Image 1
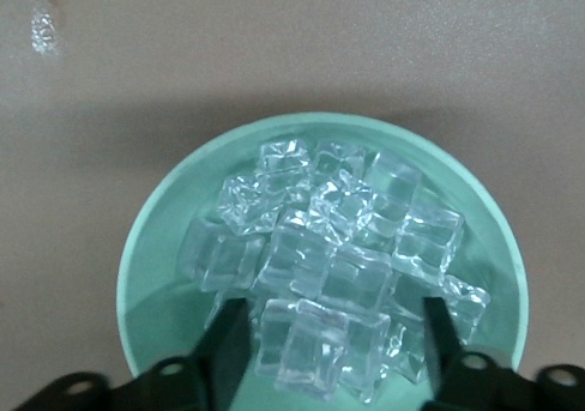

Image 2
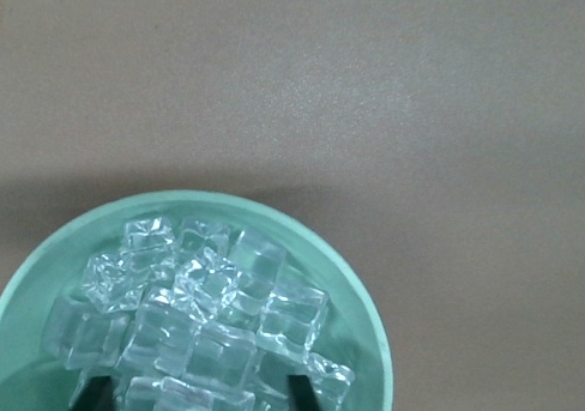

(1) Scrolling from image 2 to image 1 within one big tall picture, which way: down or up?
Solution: down
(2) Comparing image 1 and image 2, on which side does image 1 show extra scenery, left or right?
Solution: left
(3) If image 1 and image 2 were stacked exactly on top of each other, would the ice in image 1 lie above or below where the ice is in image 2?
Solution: above
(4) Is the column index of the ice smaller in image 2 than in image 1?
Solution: yes
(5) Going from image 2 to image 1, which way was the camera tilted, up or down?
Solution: down
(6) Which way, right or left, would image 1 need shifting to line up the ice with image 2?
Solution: left
